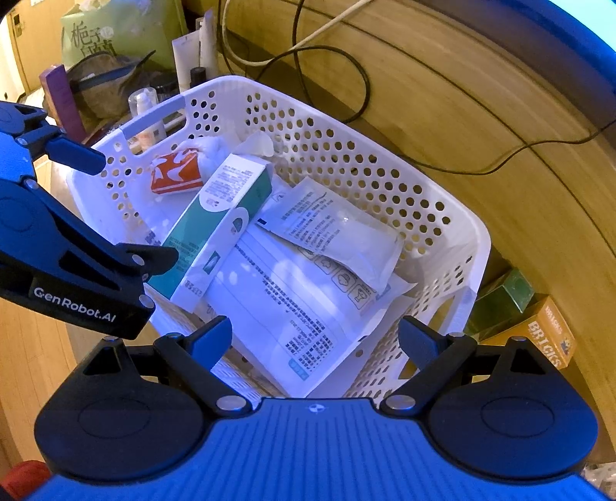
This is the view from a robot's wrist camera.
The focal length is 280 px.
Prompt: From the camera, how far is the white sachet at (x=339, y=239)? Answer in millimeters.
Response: 240 mm

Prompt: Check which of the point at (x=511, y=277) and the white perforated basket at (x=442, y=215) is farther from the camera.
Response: the point at (x=511, y=277)

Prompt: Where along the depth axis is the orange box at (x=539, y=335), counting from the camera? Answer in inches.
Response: 9 in

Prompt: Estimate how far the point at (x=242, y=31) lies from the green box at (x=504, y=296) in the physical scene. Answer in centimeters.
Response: 66 cm

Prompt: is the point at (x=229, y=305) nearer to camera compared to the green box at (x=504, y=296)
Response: yes

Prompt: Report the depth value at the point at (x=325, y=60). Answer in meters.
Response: 0.36 m

